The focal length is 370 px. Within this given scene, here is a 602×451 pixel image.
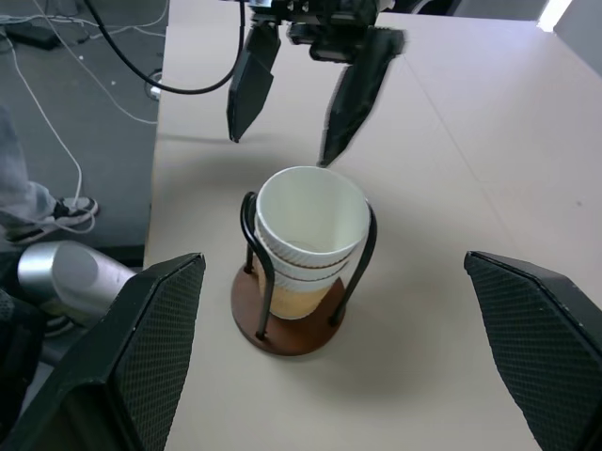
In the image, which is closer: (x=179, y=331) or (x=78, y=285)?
(x=179, y=331)

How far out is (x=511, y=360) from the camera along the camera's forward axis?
80mm

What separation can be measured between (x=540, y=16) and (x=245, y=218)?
890 millimetres

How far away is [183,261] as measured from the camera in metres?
0.089

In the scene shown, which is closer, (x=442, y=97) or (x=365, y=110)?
(x=365, y=110)

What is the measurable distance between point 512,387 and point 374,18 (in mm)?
200

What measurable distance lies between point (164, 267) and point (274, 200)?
17.1cm

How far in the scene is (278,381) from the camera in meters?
0.293

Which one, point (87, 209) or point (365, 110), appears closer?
point (365, 110)

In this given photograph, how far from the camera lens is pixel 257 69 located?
0.240 meters

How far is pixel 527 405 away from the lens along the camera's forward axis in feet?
0.244

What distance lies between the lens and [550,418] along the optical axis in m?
0.068

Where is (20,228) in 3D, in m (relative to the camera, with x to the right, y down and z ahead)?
(-0.751, 0.010, 1.000)

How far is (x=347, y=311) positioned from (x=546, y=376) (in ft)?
0.884

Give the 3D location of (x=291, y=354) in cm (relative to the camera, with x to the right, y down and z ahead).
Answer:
(-0.4, 10.6, 30.4)

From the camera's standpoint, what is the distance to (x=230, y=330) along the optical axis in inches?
12.29

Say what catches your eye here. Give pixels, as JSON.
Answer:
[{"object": "wire cup holder", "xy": [252, 247]}]

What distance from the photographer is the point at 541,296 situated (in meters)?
0.072
